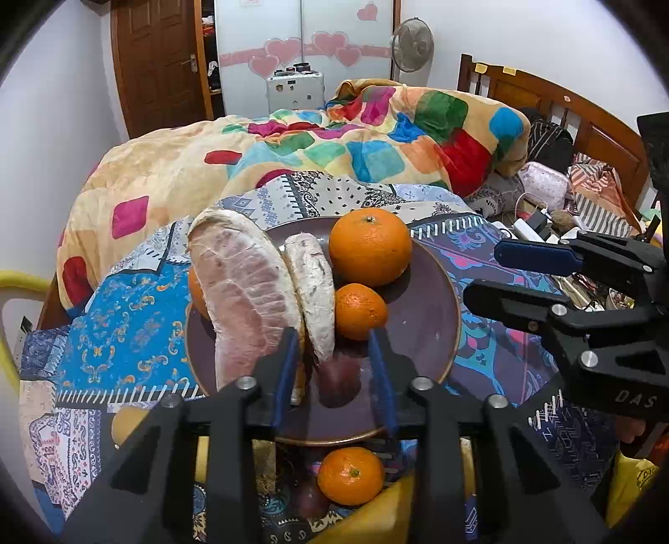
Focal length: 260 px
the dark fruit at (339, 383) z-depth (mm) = 131
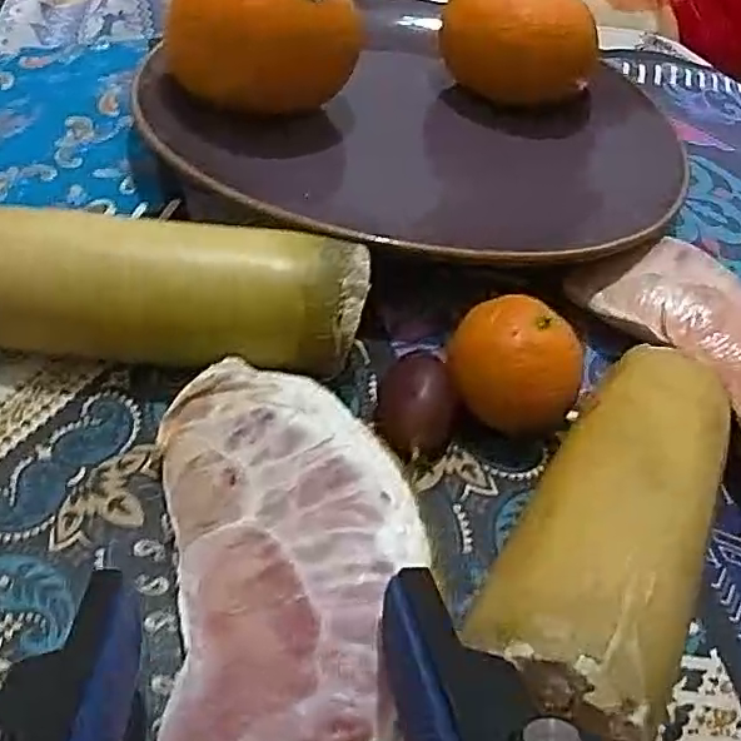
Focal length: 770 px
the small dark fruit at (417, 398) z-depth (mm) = 174
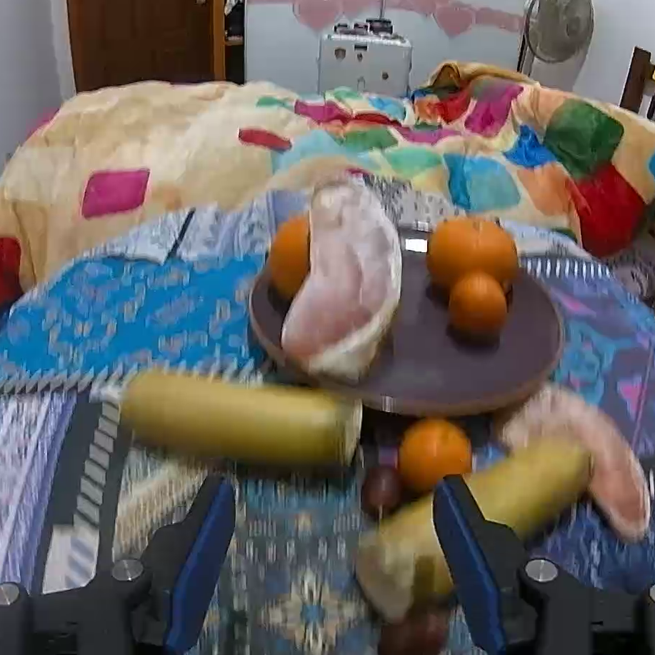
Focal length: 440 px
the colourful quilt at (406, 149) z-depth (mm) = 605
